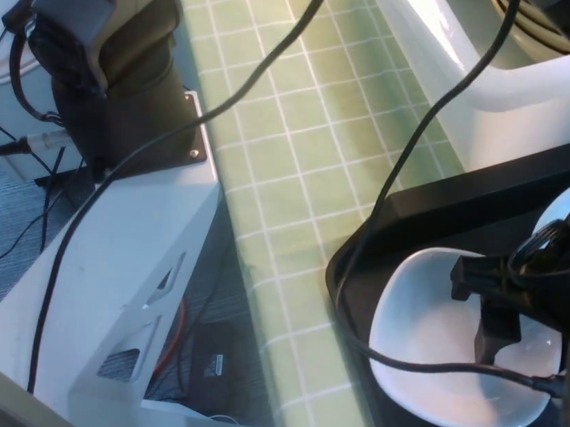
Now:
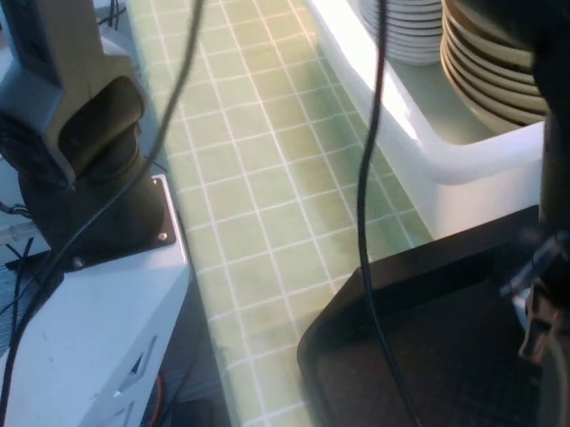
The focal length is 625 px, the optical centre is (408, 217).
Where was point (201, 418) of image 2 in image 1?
[222, 340]
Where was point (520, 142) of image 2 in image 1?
[567, 70]
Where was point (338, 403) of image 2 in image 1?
[363, 326]
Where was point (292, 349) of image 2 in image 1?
[320, 272]
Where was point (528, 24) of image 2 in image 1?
moved
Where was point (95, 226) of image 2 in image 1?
[126, 138]
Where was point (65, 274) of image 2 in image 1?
[97, 185]
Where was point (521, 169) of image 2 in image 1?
[566, 100]
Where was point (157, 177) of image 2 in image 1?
[189, 93]
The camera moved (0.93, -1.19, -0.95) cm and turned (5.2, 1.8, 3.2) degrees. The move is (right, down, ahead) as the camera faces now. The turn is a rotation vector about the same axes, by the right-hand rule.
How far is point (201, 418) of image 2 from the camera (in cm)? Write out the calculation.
In image 1: (222, 340)
Lens distortion: small
Without the rotation = (222, 340) rotated by (-5.2, -1.8, -3.2) degrees = (205, 413)
Shift in y = 413 - 418 = -5 px, too small to triangulate
Estimated depth: about 116.9 cm
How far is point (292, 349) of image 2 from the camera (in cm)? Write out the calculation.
In image 1: (320, 272)
Lens distortion: small
Without the rotation = (320, 272) rotated by (-5.2, -1.8, -3.2) degrees = (304, 336)
Shift in y = 336 - 349 = -13 px
Pixels from centre = 336 - 217 = 119 px
Depth = (focal length * move down - pixels from centre * move ahead) / shift = (625 * (-1.19) - 119 * (-0.95)) / (-13) = (-743.75 - (-113.05)) / (-13) = -630.7 / (-13) = 48.5 cm
